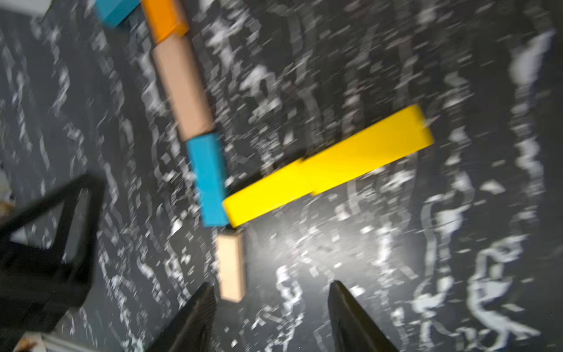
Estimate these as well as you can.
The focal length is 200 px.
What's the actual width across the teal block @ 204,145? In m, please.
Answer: 0.033 m
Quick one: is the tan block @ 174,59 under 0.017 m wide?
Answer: nope
